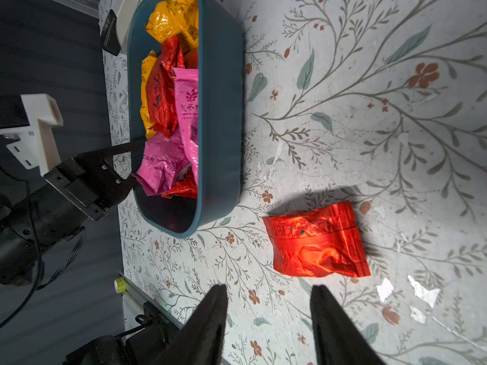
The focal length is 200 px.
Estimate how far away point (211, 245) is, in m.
0.308
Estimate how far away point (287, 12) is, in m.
0.199
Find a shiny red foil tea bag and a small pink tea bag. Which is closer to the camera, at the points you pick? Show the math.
Shiny red foil tea bag: pixel (314, 238), depth ~ 16.7 cm
Small pink tea bag: pixel (164, 166), depth ~ 23.6 cm
Compare the depths: 16.7 < 23.6
Closer to the camera: shiny red foil tea bag
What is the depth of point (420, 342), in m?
0.151
